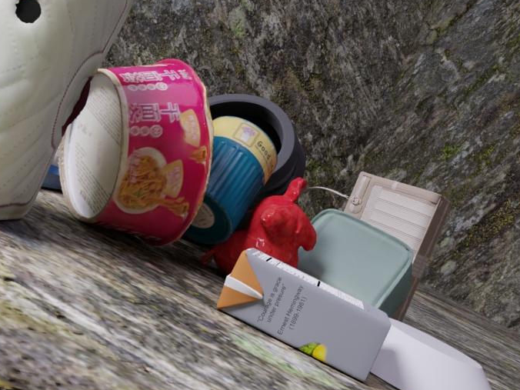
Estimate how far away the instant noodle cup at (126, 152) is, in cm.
64.7
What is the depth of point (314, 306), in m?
0.530
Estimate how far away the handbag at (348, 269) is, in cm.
76.6
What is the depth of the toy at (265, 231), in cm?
71.1
